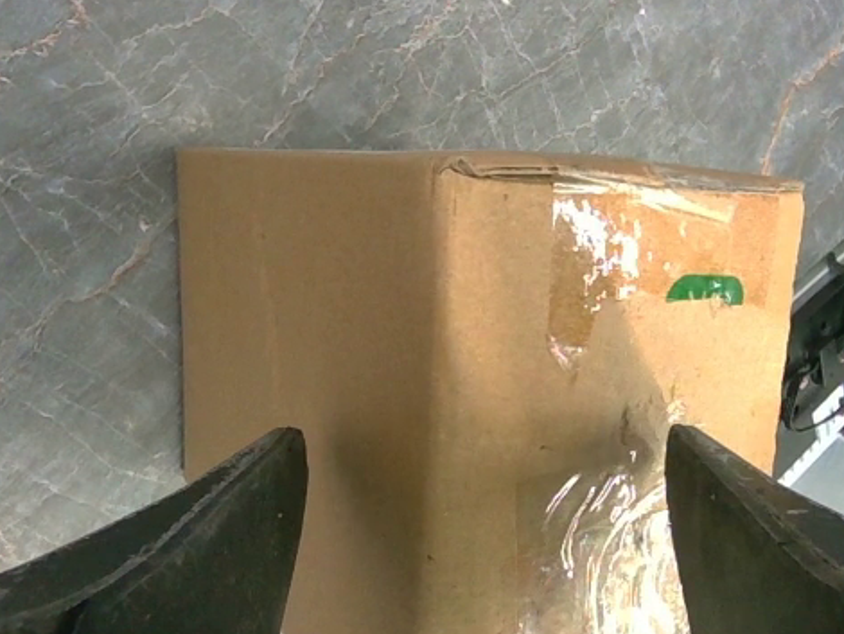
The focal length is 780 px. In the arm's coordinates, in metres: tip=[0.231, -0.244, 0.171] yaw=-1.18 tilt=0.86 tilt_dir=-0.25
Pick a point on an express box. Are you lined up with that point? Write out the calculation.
Express box: pixel (437, 374)
Spot straight below the gripper: (481, 437)
Offset right in the image ≈ -0.018 m
Offset up in the image ≈ 0.019 m
Image right, in the arm's axes = (cos(yaw), sin(yaw)) = (cos(-1.18), sin(-1.18)) = (0.381, -0.925)
Image up, in the arm's axes = (-sin(yaw), cos(yaw)) = (0.925, 0.381)
Move = offset right * image right + offset up * image up = -0.018 * (0.381, -0.925) + 0.019 * (0.925, 0.381) = (0.011, 0.024) m
Target = tip + move = (0.231, -0.244) + (0.011, 0.024) = (0.242, -0.220) m
Length of the move = sqrt(0.011^2 + 0.024^2) = 0.026 m
Lined up (within 0.02 m)? 0.026 >= 0.02, so no
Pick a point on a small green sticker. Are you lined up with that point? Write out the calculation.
Small green sticker: pixel (703, 288)
Spot straight below the gripper: (481, 437)
Offset right in the image ≈ 0.041 m
Offset up in the image ≈ 0.028 m
Image right, in the arm's axes = (cos(yaw), sin(yaw)) = (cos(-1.18), sin(-1.18)) = (0.381, -0.925)
Image up, in the arm's axes = (-sin(yaw), cos(yaw)) = (0.925, 0.381)
Move = offset right * image right + offset up * image up = 0.041 * (0.381, -0.925) + 0.028 * (0.925, 0.381) = (0.042, -0.027) m
Target = tip + move = (0.231, -0.244) + (0.042, -0.027) = (0.273, -0.271) m
Length of the move = sqrt(0.042^2 + (-0.027)^2) = 0.050 m
Lined up (within 0.02 m)? 0.050 >= 0.02, so no
